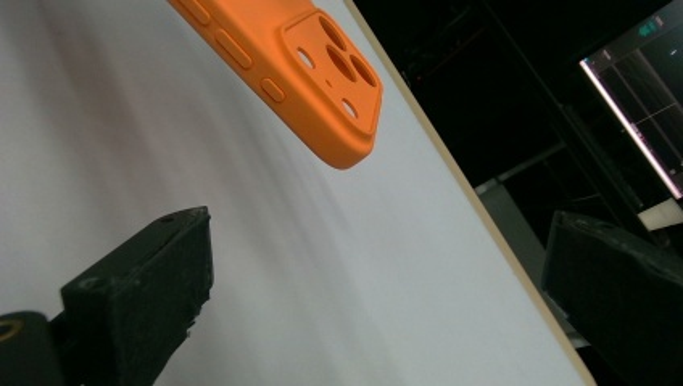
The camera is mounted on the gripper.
Question: What's the length of the vector from the surface at (120, 63) to the surface at (343, 243)? No need to be exact.
Answer: Approximately 16 cm.

Question: what is distance of the surface at (281, 287) to the camera
No need to be exact.
Answer: Approximately 17 cm.

Question: Range to the surface at (23, 160)? No need to be exact.
Answer: Approximately 13 cm.

Question: If I'm looking through this camera, how far away is the surface at (442, 361)? No need to be exact.
Answer: Approximately 23 cm.

Question: What's the depth of the surface at (559, 243) in this frame? No need to be exact.
Answer: Approximately 8 cm.

